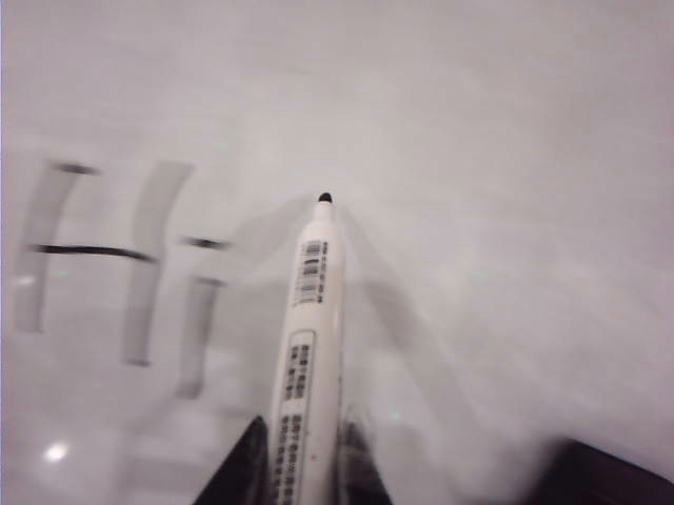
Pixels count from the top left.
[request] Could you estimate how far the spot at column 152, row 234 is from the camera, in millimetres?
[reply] 191 mm
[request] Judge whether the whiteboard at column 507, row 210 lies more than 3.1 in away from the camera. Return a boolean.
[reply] true
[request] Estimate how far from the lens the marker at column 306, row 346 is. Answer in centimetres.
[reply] 10.8 cm
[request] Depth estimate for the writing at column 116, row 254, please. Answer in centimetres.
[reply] 19.6 cm
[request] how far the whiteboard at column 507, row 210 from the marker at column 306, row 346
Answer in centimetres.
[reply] 9.5 cm
